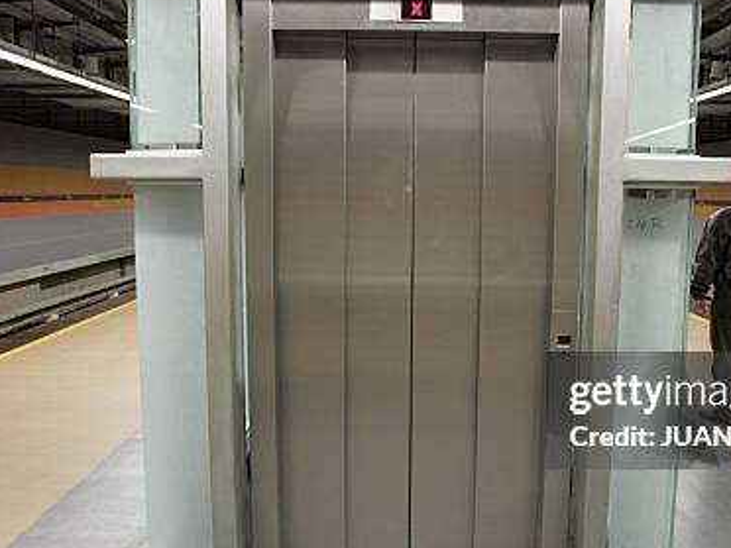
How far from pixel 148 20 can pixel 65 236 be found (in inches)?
451

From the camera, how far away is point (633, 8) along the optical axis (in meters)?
2.66

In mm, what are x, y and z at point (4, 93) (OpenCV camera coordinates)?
(-4597, -2323, 9773)

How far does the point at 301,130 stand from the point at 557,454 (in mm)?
1628

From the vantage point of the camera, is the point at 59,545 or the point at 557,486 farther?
the point at 59,545

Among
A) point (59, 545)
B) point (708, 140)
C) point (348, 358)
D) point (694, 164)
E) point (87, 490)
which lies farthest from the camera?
point (708, 140)

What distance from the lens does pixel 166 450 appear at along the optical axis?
300cm

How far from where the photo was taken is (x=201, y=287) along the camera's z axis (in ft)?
9.53

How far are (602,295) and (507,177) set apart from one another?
0.59m

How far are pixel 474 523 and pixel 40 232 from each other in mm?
11011

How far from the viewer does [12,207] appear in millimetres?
11340

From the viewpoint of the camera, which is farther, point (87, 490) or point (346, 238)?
point (87, 490)

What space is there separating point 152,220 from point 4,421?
3.30m

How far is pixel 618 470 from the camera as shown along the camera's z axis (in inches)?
112

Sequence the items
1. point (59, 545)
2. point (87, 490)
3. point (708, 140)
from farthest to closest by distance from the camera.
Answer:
1. point (708, 140)
2. point (87, 490)
3. point (59, 545)

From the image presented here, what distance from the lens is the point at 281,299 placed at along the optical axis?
291 centimetres

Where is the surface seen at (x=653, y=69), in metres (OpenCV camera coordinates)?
(1.11, -0.79, 2.67)

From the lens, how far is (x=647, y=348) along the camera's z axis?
9.19 feet

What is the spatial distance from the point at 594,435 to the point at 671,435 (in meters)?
0.39

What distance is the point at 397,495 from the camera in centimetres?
298

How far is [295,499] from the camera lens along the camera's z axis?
3.01m

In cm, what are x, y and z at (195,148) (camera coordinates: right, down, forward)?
(-64, -48, 282)

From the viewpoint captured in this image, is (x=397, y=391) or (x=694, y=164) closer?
(x=694, y=164)
